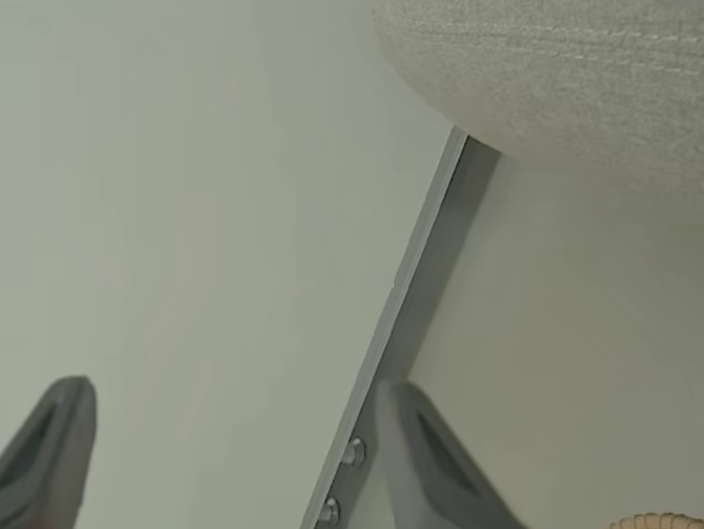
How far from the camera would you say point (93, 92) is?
639 mm

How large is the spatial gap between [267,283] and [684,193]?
0.533 meters

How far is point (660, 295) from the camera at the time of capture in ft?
2.070

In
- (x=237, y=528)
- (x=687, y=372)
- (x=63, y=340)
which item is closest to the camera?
(x=687, y=372)

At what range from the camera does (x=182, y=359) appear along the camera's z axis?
29.75 inches

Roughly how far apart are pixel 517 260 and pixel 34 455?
0.737m

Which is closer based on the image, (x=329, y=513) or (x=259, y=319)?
(x=259, y=319)

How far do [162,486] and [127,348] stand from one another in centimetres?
19.7

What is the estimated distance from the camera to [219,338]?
0.764 meters

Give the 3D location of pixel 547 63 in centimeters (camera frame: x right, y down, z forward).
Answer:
(6.7, -6.9, 28.0)

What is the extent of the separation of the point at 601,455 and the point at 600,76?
0.462 meters

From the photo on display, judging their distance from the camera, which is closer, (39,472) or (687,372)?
(39,472)

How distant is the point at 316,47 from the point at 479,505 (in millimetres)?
663

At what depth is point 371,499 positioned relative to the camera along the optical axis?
0.923 meters

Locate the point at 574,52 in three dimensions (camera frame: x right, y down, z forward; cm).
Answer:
(7.1, -6.8, 26.3)

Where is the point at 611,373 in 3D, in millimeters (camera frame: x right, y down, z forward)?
(224, 98, 652)

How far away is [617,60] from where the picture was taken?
24.6cm

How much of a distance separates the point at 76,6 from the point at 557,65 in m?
0.482

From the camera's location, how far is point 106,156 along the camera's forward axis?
25.95 inches

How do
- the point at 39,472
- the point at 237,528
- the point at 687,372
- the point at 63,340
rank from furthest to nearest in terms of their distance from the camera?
the point at 237,528 → the point at 63,340 → the point at 687,372 → the point at 39,472

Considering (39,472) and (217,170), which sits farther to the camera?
(217,170)

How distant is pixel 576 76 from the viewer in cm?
26.9

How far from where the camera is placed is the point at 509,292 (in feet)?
2.595
